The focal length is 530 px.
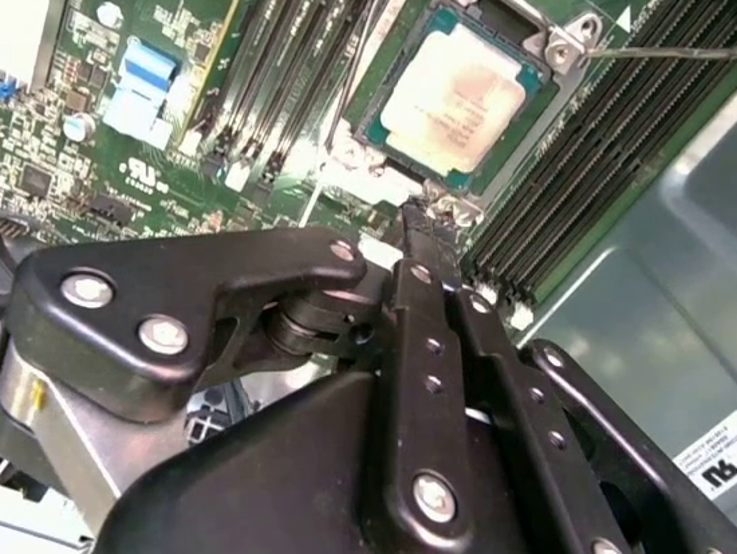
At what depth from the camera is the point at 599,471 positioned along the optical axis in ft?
0.342

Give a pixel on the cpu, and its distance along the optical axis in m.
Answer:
[464,93], 0.191 m

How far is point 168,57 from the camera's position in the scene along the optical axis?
0.639 feet

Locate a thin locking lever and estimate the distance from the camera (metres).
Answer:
(672,50), 0.147 metres

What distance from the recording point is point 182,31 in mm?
190

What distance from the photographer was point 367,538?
0.202ft

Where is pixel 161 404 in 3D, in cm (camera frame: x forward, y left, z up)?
(6.9, 2.7, -1.6)

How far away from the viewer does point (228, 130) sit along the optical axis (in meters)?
0.203

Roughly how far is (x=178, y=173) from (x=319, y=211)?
6.0 centimetres

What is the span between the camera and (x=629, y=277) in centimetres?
20.9

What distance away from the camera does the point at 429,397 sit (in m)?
0.080

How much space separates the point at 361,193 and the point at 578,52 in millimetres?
93

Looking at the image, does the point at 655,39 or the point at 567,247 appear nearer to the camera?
the point at 655,39

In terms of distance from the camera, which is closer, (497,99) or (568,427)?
(568,427)

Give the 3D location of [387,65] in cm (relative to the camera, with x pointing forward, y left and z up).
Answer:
(19.3, -0.7, 7.7)

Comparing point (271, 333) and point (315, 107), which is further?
point (315, 107)

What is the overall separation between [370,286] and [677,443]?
11.1cm

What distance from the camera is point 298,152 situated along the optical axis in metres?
0.212
